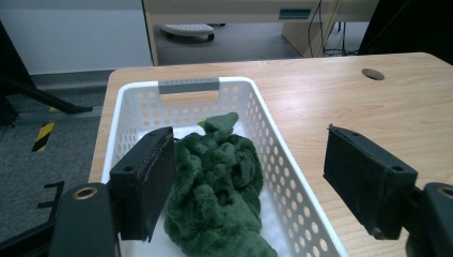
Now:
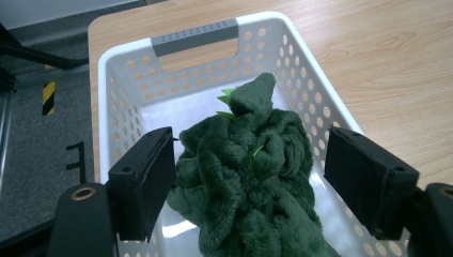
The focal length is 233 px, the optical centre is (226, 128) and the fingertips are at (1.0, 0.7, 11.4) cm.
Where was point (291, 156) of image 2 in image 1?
[243, 168]
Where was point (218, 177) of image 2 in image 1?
[187, 158]
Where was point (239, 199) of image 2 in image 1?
[198, 171]
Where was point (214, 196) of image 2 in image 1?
[181, 168]
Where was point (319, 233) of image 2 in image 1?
[256, 223]
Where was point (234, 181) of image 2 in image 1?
[197, 161]
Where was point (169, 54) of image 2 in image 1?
[168, 93]
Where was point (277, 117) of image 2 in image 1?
[235, 138]
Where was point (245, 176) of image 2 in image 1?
[204, 160]
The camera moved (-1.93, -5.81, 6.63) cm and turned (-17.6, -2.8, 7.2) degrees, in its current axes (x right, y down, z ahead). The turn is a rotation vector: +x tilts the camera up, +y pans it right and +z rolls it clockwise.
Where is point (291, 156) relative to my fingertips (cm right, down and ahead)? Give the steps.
Match in image 1: (243, 168)
Lens distortion: small
Without the rotation = (243, 168) rotated by (17.6, 2.8, -7.2) degrees = (255, 93)
Parallax in y = 93 − 156 = -63 px
Pixels from centre = 93 − 128 = -35 px
Depth = (focal length × move down − pixels from centre × move ahead) / parallax = (233 × (-5.81) − (-35) × 6.63) / (-63) = (-1353.73 − (-232.05)) / (-63) = -1121.68 / (-63) = 17.8 cm
Right of the camera = (x − centre x) × depth / focal length = (291 − 226) × 17.8 / 233 = 5.0 cm
Down from the camera = (y − centre y) × depth / focal length = (156 − 128) × 17.8 / 233 = 2.1 cm
From the fingertips = (right, down, depth) − fingertips = (5.0, 2.1, 17.8) − (1.0, 0.7, 11.4) = (4.0, 1.4, 6.4) cm
Would the fingertips close on that exact spot? no
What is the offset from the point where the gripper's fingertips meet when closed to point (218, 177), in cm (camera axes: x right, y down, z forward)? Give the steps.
Match in image 1: (187, 158)
Lens distortion: small
Without the rotation = (187, 158) rotated by (17.6, 2.8, -7.2) degrees = (198, 90)
Parallax in y = 90 − 177 = -87 px
Pixels from centre = 90 − 128 = -38 px
Depth = (focal length × move down − pixels from centre × move ahead) / parallax = (233 × (-5.81) − (-38) × 6.63) / (-87) = (-1353.73 − (-251.94)) / (-87) = -1101.79 / (-87) = 12.7 cm
Right of the camera = (x − centre x) × depth / focal length = (218 − 226) × 12.7 / 233 = -0.4 cm
Down from the camera = (y − centre y) × depth / focal length = (177 − 128) × 12.7 / 233 = 2.7 cm
From the fingertips = (right, down, depth) − fingertips = (-0.4, 2.7, 12.7) − (1.0, 0.7, 11.4) = (-1.4, 2.0, 1.3) cm
Would the fingertips close on that exact spot? no
